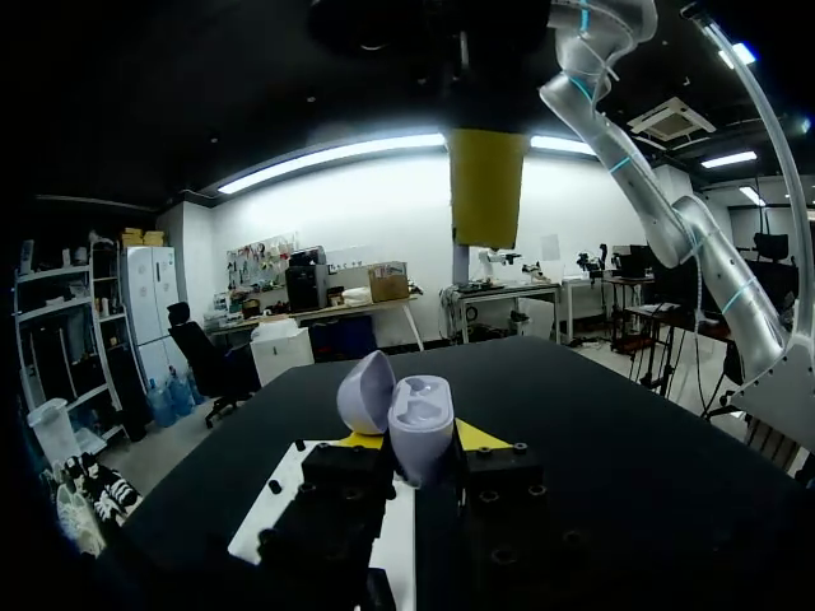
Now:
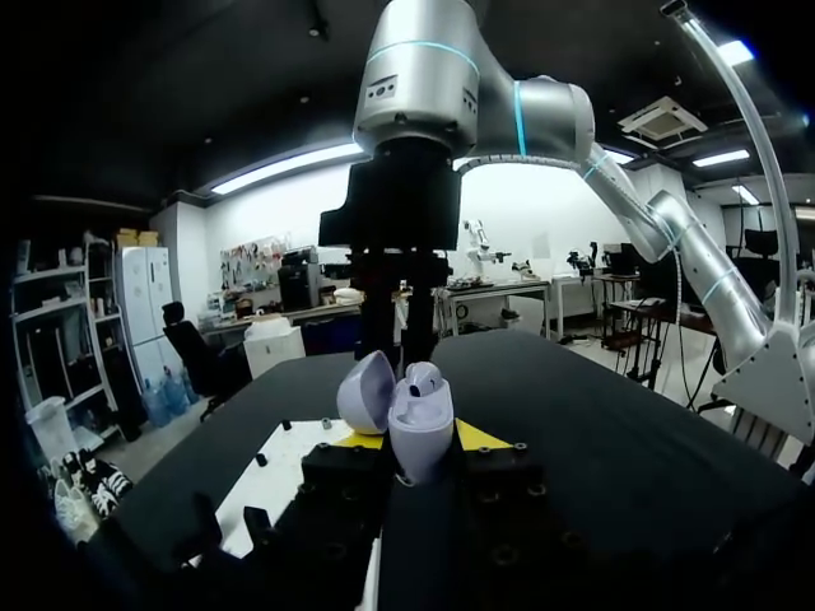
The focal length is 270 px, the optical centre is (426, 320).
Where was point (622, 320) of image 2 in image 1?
[631, 322]
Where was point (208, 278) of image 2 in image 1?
[214, 278]
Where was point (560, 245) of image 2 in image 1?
[570, 246]
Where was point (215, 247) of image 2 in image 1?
[222, 247]
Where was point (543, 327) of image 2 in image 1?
[552, 330]
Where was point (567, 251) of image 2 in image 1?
[576, 253]
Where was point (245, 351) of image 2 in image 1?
[251, 353]
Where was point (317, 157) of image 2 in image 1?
[326, 156]
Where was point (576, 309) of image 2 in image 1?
[585, 311]
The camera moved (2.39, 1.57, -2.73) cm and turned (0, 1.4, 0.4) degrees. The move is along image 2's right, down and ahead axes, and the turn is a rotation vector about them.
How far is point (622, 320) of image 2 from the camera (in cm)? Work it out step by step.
Match in image 1: (631, 322)
Lens distortion: too large to triangulate
Depth by eye ≈ 270.6 cm
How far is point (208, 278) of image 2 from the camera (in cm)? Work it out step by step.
Match in image 1: (214, 278)
Lens distortion: too large to triangulate
Depth by eye ≈ 285.5 cm
